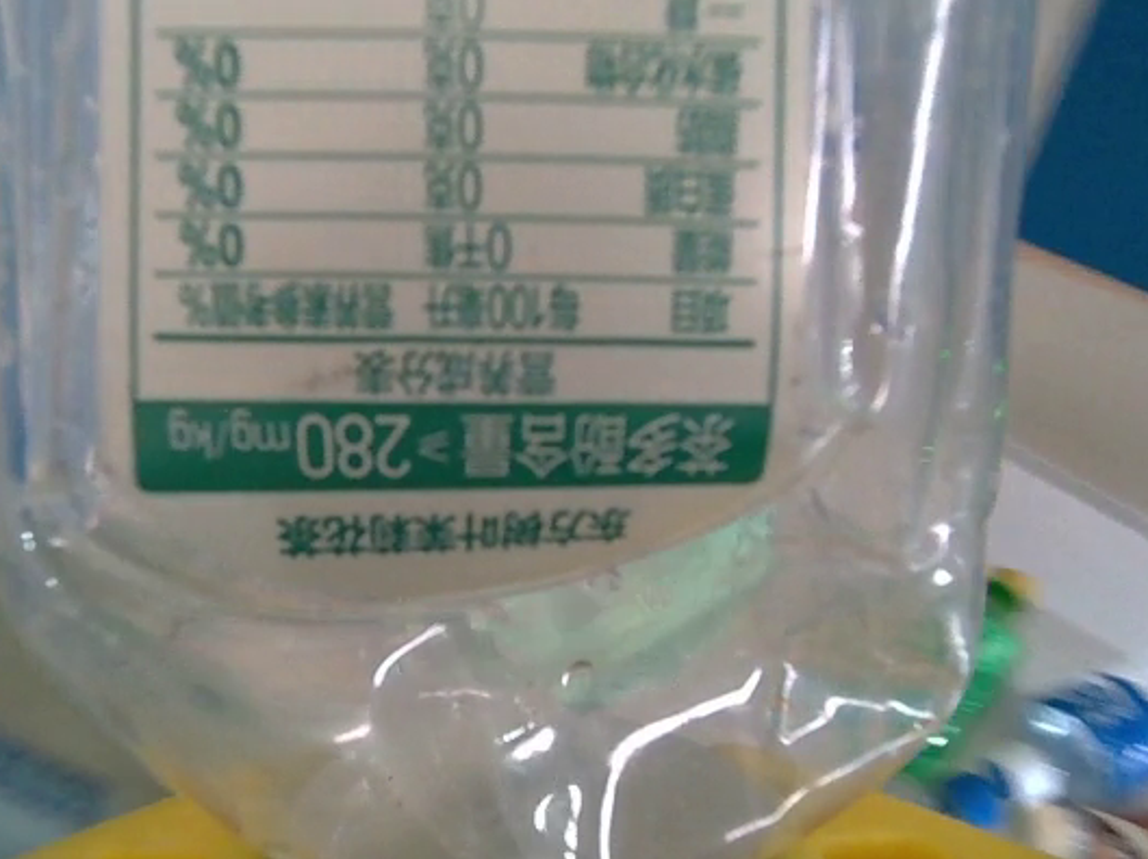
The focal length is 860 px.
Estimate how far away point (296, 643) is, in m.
0.064
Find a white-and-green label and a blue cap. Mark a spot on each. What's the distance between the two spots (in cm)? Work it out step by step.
White-and-green label: pixel (450, 276), depth ≈ 5.9 cm
Blue cap: pixel (971, 797), depth ≈ 45.9 cm
Gap in the image plane ≈ 31.6 cm
Depth gap = 45.9 − 5.9 = 40.0 cm
Total distance = √(gap in the image plane² + depth gap²) = √(31.6² + 40.0²) = 51.0 cm
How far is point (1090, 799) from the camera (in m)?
0.455
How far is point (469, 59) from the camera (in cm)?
5.7
